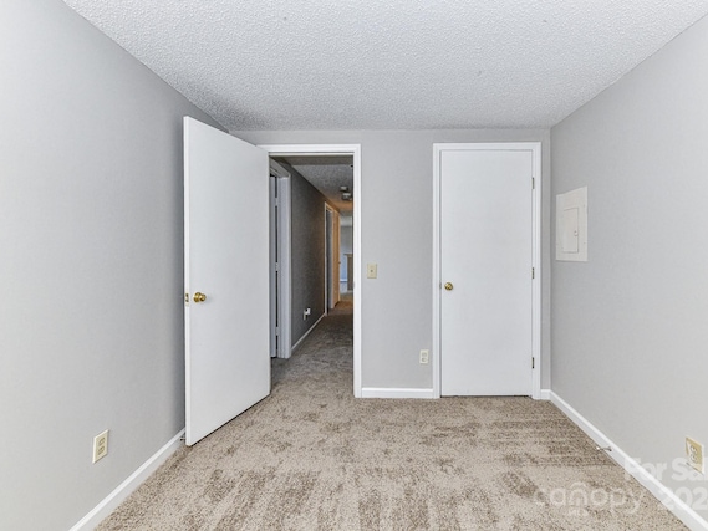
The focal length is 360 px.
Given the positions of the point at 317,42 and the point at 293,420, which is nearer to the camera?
the point at 317,42

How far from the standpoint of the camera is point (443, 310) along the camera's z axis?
2.84 meters

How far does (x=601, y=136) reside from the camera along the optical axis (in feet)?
6.98

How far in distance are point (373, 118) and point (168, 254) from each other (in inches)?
63.8

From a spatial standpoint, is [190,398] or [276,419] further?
[276,419]

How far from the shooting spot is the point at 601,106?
6.97 feet

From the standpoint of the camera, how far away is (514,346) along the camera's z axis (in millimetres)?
2826

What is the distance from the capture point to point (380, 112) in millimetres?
2441

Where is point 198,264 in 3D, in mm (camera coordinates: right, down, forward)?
(-907, -7, 2117)

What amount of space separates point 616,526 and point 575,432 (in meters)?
0.83

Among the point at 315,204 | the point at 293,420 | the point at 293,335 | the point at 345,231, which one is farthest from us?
the point at 345,231

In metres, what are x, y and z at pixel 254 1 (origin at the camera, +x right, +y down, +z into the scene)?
(-0.37, -0.98, 1.35)

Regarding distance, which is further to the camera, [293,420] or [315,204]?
[315,204]

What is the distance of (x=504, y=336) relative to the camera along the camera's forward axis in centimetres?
283

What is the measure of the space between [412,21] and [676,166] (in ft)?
4.25

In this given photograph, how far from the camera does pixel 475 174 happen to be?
2781 millimetres

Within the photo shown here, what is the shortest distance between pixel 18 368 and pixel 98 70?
4.05 ft

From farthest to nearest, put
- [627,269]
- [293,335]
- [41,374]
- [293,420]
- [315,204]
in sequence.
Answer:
[315,204]
[293,335]
[293,420]
[627,269]
[41,374]

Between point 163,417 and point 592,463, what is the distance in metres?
2.36

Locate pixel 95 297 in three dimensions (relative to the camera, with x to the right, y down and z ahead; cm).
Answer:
(-110, 14, 154)

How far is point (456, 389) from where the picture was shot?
9.35 feet

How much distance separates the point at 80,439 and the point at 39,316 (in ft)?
1.85

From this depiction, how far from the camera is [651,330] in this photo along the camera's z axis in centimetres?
174
